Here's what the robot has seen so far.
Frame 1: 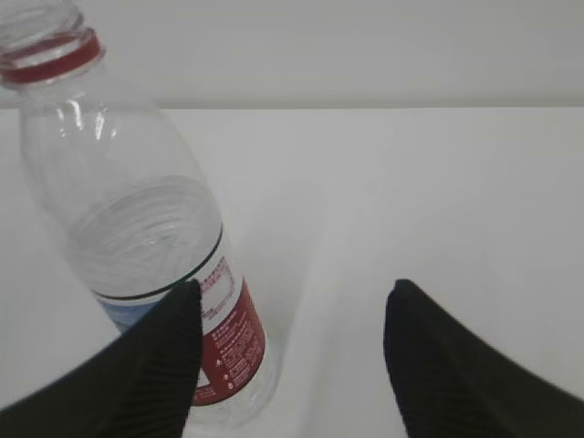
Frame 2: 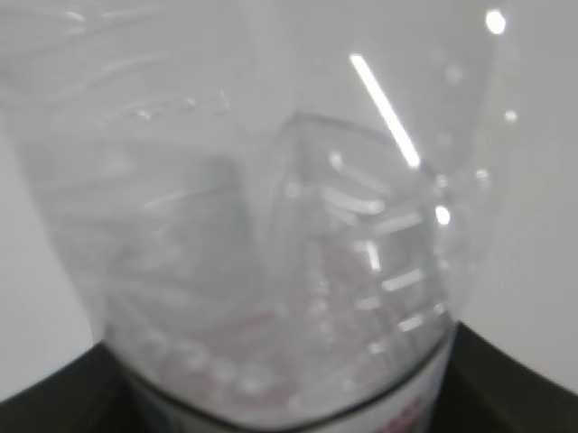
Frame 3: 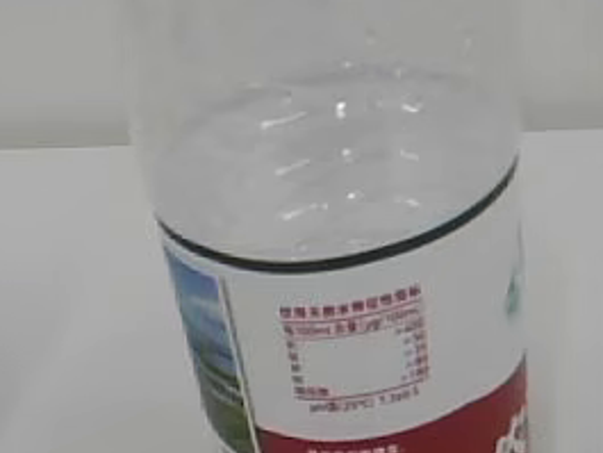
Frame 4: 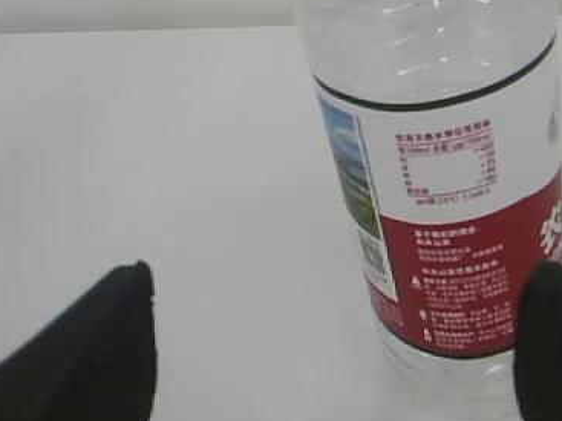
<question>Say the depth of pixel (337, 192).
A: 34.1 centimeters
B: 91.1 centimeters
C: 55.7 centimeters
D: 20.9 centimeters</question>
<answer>A: 34.1 centimeters</answer>
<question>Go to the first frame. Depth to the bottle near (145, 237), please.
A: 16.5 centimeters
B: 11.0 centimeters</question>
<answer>A: 16.5 centimeters</answer>
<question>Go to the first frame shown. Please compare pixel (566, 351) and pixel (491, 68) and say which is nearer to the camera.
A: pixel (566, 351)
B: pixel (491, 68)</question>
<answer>A: pixel (566, 351)</answer>
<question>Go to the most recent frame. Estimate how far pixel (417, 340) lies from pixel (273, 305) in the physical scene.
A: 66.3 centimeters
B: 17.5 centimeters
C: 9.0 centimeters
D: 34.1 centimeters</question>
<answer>C: 9.0 centimeters</answer>
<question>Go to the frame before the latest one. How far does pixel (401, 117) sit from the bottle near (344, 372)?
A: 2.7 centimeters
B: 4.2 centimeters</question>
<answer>B: 4.2 centimeters</answer>
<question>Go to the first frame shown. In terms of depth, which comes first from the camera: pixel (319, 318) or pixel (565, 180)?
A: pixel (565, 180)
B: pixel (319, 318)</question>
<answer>B: pixel (319, 318)</answer>
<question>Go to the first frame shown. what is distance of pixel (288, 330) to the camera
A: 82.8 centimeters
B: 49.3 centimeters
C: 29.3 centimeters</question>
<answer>C: 29.3 centimeters</answer>
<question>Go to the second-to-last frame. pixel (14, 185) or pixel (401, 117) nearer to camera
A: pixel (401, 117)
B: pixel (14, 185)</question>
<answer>A: pixel (401, 117)</answer>
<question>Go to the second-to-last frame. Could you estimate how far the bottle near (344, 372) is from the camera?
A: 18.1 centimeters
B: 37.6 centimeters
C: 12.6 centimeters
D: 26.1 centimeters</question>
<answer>A: 18.1 centimeters</answer>
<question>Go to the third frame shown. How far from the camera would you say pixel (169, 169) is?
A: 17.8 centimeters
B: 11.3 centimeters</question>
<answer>A: 17.8 centimeters</answer>
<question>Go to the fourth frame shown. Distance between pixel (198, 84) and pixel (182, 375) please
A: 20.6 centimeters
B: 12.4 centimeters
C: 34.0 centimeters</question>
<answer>A: 20.6 centimeters</answer>
